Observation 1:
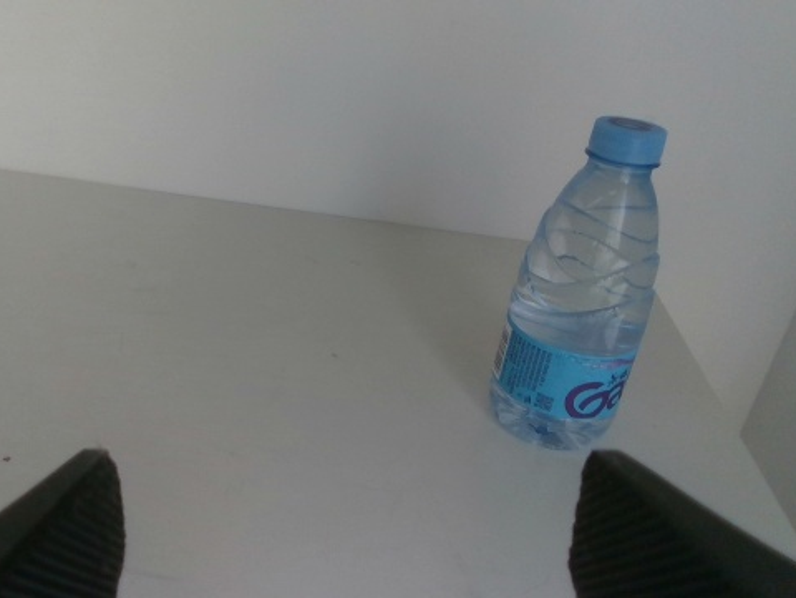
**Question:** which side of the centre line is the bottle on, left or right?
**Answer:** right

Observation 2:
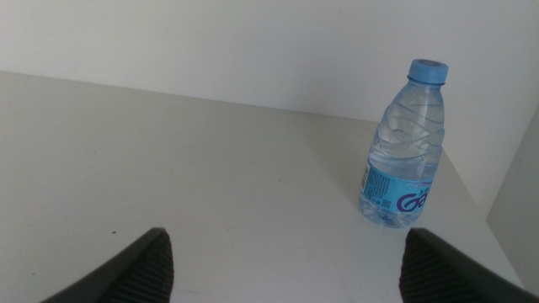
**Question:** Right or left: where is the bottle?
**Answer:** right

